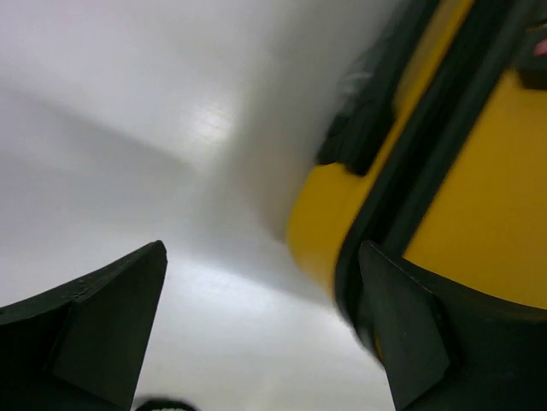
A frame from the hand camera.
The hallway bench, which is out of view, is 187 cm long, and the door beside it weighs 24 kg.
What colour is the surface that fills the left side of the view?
The surface is white with greyish shadows.
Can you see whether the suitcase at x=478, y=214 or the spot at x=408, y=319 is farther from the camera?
the suitcase at x=478, y=214
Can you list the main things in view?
Two dark gripper fingers, a yellow and black case-like object, a pale surface
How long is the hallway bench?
The hallway bench is 187 cm long.
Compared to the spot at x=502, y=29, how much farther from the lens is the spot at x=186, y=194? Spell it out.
eighty-one millimetres
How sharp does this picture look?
Quite blurry and soft overall
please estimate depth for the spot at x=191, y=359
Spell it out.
three hundred six millimetres
